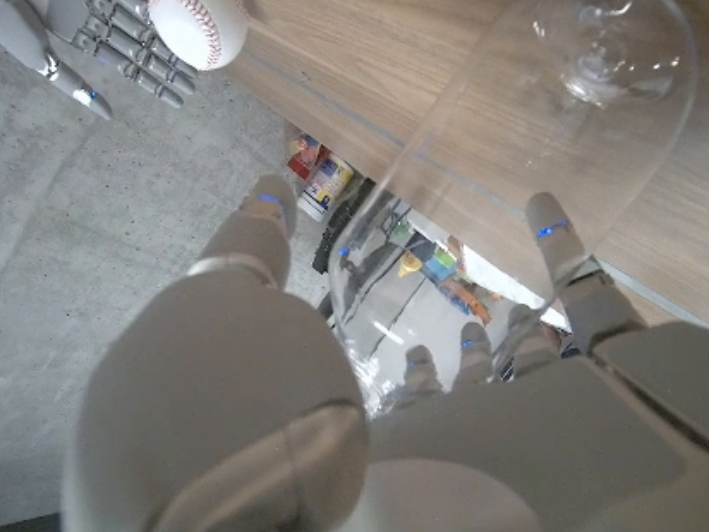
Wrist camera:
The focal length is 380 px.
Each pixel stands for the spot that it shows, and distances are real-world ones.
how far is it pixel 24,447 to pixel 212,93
Roughly 116.4 cm.
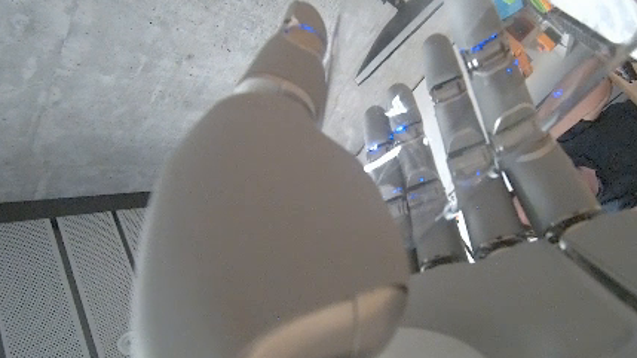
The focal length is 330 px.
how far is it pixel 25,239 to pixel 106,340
Roughly 45.4 cm.
